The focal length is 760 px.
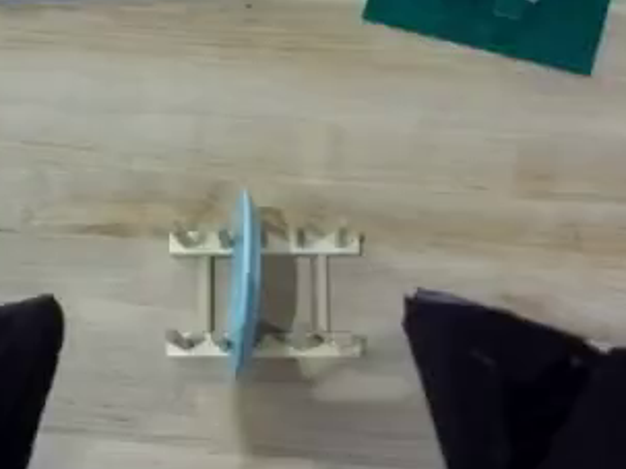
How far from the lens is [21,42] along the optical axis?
0.543 meters

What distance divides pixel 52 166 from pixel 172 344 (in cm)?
15.7

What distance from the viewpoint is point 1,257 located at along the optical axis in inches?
20.02

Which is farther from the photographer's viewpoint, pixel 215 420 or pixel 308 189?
pixel 308 189

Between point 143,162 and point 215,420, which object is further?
point 143,162

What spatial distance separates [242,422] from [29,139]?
25.1 centimetres

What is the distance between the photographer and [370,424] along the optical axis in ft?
1.611

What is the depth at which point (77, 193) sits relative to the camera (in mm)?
519

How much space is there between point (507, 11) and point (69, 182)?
309 mm

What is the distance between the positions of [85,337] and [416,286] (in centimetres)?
22.4

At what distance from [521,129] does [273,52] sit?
0.179m

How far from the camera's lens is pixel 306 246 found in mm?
499

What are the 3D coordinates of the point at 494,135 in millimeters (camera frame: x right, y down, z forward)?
(122, -67, 533)

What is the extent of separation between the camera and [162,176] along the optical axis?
1.716 ft

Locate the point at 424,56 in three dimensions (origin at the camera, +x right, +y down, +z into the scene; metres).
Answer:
(0.077, -0.124, 0.545)

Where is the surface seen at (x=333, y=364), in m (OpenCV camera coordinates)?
(0.013, 0.086, 0.498)

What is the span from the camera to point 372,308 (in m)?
0.507

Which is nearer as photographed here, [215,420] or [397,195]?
[215,420]

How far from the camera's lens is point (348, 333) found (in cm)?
49.2

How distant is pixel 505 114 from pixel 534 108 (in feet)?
0.065

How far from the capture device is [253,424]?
0.489 metres
